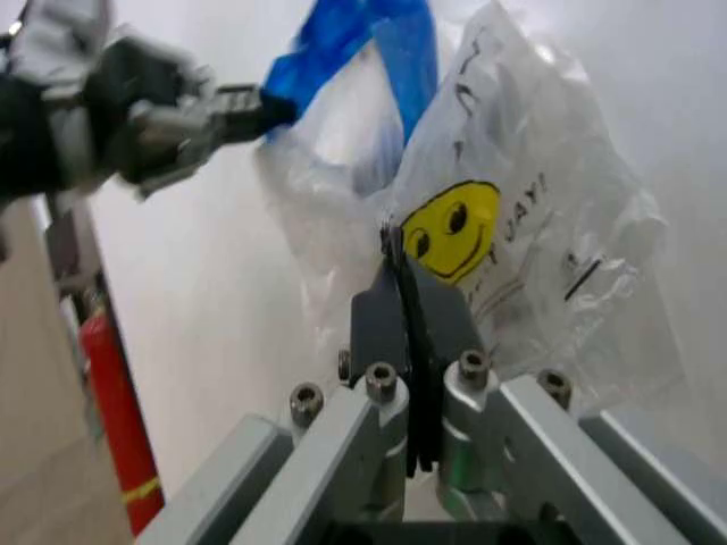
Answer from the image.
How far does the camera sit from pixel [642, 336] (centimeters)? Somewhere near 31.1 cm.
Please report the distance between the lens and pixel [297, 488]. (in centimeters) Pixel [297, 488] sits about 6.2 cm away.
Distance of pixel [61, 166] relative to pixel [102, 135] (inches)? Around 0.9 in.
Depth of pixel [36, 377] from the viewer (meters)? Pixel [36, 377] sits about 1.826 m away.
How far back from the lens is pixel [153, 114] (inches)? It's 7.8 in away.
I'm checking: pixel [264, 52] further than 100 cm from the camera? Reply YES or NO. NO
